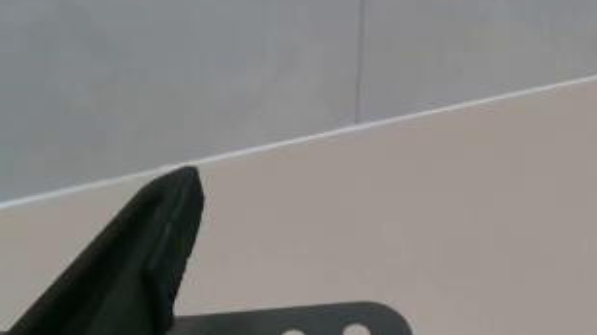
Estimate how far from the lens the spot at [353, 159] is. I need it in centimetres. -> 65.2 centimetres
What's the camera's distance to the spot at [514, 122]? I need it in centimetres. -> 68.4 centimetres
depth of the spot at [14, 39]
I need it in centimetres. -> 51.8 centimetres
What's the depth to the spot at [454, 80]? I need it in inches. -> 27.2 inches
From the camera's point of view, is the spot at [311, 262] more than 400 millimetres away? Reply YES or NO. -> YES
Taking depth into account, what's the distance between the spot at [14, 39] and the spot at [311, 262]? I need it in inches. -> 11.0 inches
